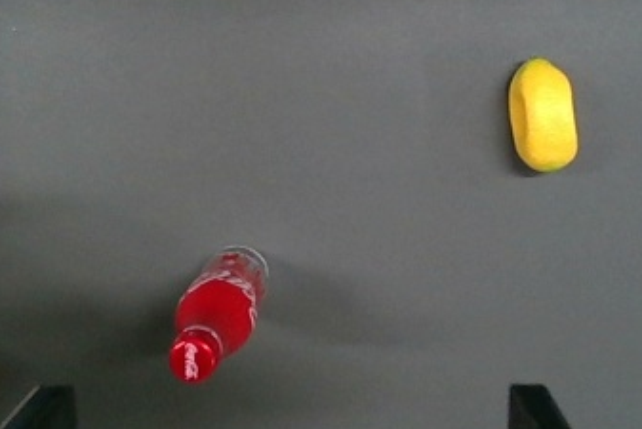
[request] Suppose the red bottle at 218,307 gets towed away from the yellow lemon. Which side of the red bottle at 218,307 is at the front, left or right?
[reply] left
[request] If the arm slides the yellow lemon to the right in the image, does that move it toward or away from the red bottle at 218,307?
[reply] away from
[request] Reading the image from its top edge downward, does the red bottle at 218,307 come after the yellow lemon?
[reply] yes
